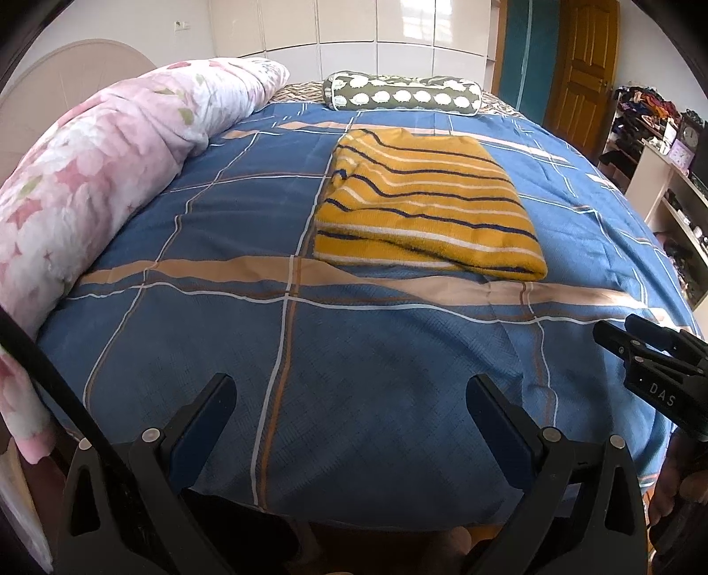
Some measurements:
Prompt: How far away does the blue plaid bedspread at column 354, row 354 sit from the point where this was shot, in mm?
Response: Roughly 183 mm.

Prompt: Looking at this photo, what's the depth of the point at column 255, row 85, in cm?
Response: Its depth is about 56.9 cm.

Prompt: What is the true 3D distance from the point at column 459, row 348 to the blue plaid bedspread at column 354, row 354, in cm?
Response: Close to 7.4 cm.

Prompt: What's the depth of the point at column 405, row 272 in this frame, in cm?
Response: The camera is 22.5 cm from the point at column 405, row 272.

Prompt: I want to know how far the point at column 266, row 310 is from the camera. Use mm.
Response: 210 mm, roughly.

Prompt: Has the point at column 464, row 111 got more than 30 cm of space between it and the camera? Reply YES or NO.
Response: YES

